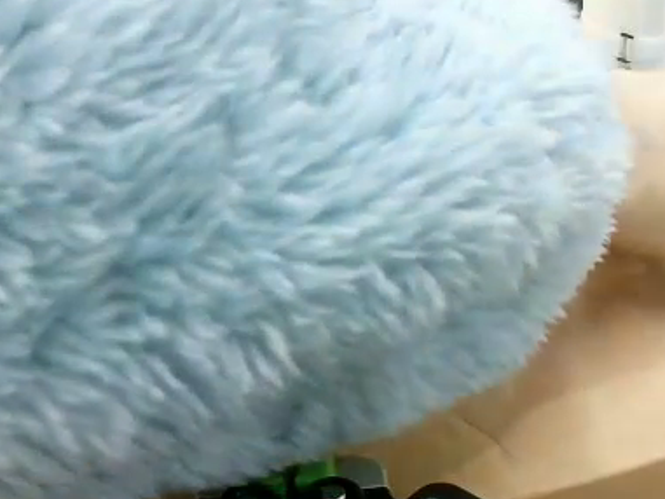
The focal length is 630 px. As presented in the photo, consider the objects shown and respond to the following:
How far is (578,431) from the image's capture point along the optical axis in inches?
6.21

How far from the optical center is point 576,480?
0.147 metres

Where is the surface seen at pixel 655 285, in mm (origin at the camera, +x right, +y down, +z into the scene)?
(113, 12, 201)

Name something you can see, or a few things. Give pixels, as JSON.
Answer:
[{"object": "fleece sleeve", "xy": [128, 166]}]

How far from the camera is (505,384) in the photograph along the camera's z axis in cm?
17.1

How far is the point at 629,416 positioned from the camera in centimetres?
16.0

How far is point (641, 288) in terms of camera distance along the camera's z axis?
0.200m

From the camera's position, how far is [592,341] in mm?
183

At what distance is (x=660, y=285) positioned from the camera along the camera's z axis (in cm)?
20.1

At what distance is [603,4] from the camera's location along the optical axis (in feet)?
1.956

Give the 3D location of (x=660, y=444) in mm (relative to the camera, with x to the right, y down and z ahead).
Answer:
(91, 52, 151)
